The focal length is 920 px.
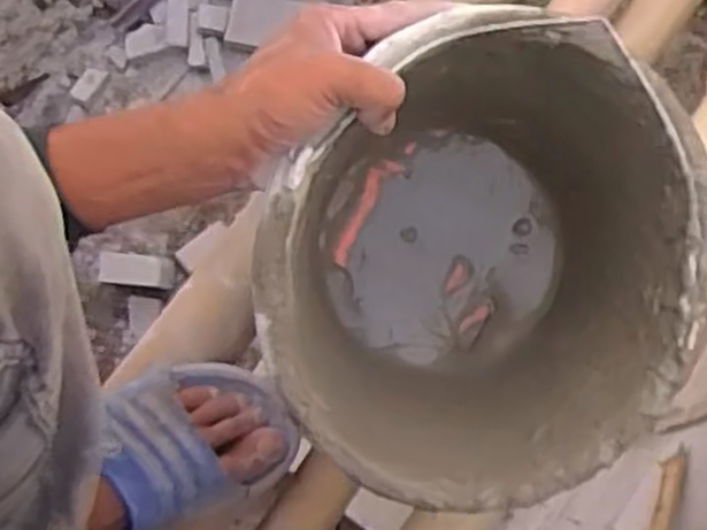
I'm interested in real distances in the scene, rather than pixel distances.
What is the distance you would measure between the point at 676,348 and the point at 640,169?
0.116 m

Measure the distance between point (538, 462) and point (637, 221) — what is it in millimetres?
167

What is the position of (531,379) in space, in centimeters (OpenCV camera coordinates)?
(12.4, 8.0, 63.5)

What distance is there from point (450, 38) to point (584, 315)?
0.747 feet

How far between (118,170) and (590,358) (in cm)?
31.7

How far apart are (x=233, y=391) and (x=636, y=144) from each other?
35.0 centimetres

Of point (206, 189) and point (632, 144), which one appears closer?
point (206, 189)

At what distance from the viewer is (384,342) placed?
696mm

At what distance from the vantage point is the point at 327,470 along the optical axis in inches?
28.82

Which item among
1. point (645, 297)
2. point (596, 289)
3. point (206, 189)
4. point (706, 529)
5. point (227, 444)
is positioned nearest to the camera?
point (206, 189)

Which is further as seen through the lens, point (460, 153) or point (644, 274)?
point (460, 153)

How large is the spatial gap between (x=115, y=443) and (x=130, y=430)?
0.045ft

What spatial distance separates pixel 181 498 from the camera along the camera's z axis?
25.84 inches

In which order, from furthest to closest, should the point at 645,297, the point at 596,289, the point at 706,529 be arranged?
the point at 706,529, the point at 596,289, the point at 645,297

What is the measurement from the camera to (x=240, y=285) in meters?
0.744

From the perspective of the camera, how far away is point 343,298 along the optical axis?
0.694 metres

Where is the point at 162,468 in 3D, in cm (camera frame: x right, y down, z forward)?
(-13.4, 14.3, 66.1)

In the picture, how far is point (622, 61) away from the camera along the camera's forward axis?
1.703 ft

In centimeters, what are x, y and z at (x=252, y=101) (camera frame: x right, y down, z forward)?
(-5.2, -8.5, 47.4)

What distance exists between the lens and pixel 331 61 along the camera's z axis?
1.550 ft

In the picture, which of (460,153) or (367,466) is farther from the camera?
(460,153)

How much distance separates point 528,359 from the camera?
25.94 inches

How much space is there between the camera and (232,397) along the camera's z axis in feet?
2.314
